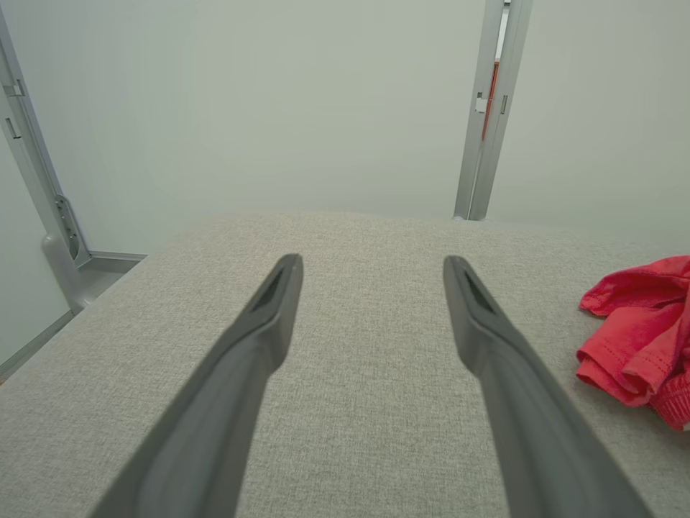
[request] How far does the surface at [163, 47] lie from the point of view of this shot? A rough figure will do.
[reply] The range from the camera to the surface at [163, 47] is 70 cm.
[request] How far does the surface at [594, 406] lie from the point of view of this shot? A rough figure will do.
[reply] The range from the camera to the surface at [594, 406] is 22 cm.
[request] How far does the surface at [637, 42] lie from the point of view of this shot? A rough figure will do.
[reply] The range from the camera to the surface at [637, 42] is 56 cm.
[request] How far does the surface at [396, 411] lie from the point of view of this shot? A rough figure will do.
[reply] The range from the camera to the surface at [396, 411] is 22 cm.
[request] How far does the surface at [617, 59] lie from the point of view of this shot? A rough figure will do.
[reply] The range from the camera to the surface at [617, 59] is 58 cm.
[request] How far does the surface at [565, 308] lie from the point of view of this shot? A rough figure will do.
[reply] The range from the camera to the surface at [565, 308] is 30 cm.
